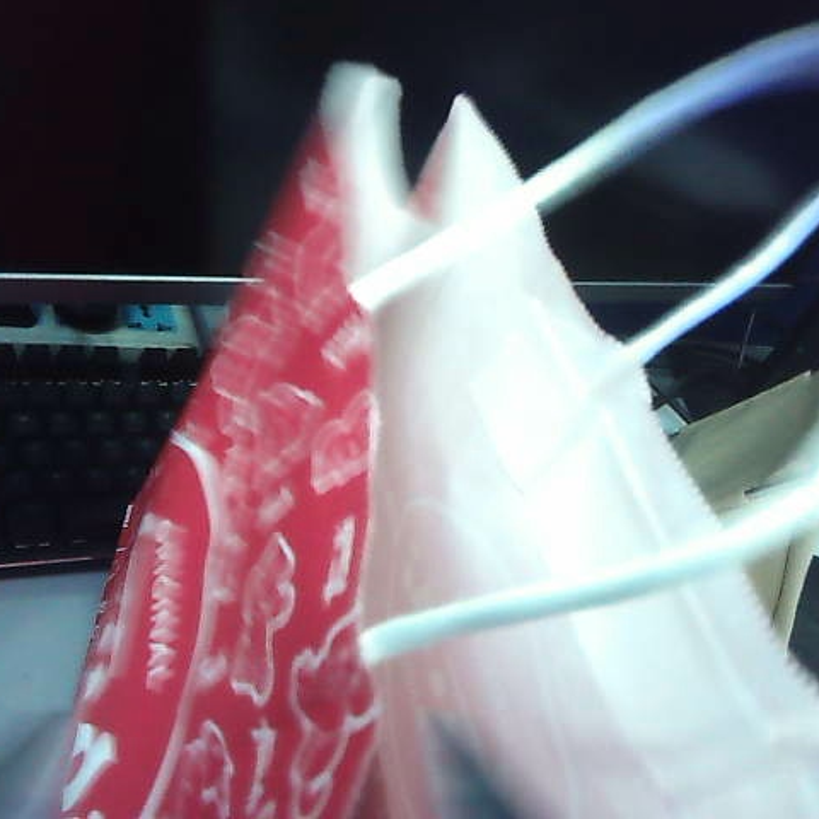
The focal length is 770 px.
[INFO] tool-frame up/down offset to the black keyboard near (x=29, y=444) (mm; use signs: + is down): 137
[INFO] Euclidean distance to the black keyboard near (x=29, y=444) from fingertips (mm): 351
